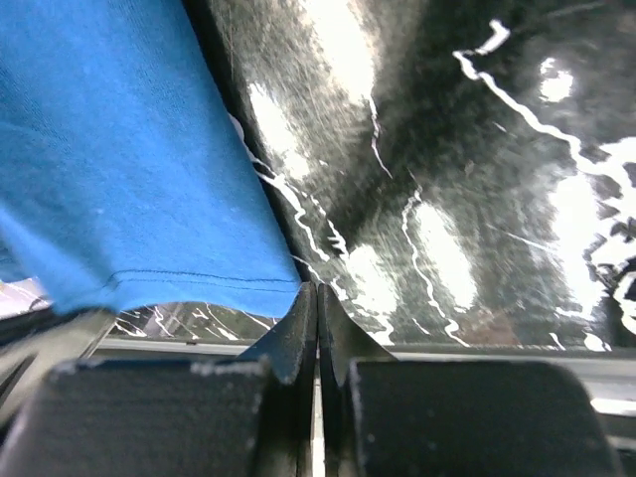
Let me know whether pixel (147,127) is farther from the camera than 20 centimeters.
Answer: no
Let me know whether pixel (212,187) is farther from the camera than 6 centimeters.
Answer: yes
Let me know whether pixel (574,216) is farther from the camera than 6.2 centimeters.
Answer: yes
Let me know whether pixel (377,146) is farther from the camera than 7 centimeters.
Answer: yes
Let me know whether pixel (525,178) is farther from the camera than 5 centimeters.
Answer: yes
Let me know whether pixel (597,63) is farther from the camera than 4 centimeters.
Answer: yes
